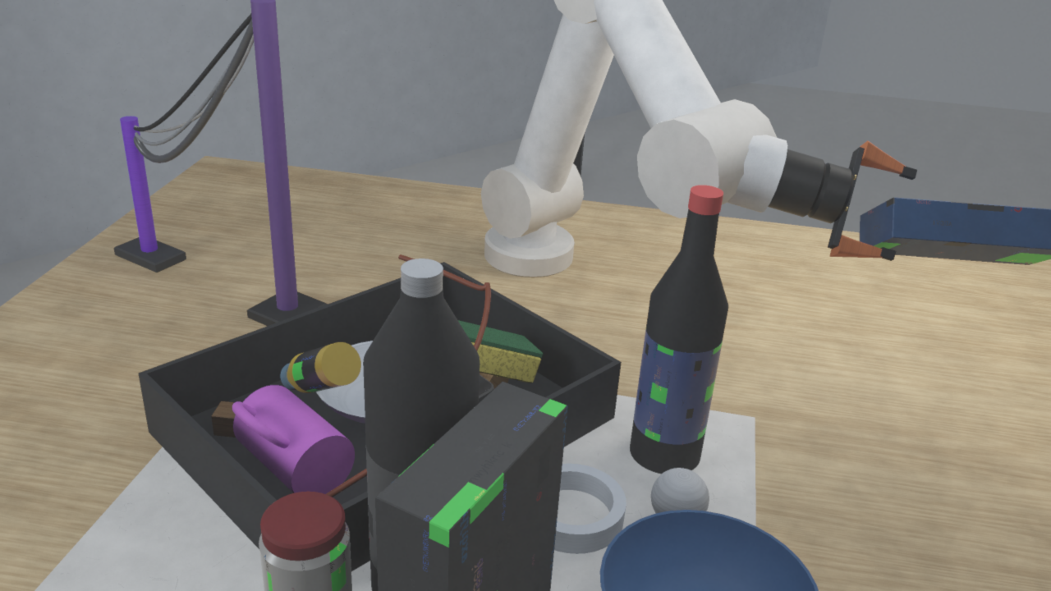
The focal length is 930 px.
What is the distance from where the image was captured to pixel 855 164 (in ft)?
3.121

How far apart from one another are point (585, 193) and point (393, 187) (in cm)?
211.6

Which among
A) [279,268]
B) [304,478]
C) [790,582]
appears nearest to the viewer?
[790,582]

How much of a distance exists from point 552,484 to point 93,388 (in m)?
0.601

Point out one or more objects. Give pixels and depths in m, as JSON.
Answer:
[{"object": "jar", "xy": [305, 544], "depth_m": 0.643}, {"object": "bottle", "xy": [681, 346], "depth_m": 0.890}]

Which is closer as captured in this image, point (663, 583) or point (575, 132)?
point (663, 583)

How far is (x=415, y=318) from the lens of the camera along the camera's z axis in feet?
2.192

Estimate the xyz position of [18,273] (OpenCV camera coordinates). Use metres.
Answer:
(-1.546, -0.066, 2.846)

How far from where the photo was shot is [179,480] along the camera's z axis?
3.010ft

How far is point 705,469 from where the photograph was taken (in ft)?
3.201

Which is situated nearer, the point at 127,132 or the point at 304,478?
the point at 304,478

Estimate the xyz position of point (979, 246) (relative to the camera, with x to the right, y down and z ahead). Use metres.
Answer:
(0.446, -0.048, 0.916)

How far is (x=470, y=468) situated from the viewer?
62.7 cm

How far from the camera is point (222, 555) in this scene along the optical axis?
0.835 meters

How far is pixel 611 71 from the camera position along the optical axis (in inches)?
171.84

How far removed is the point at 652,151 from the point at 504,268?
0.432 meters

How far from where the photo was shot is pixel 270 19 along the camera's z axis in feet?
3.313

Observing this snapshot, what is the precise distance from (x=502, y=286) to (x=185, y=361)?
1.539 ft
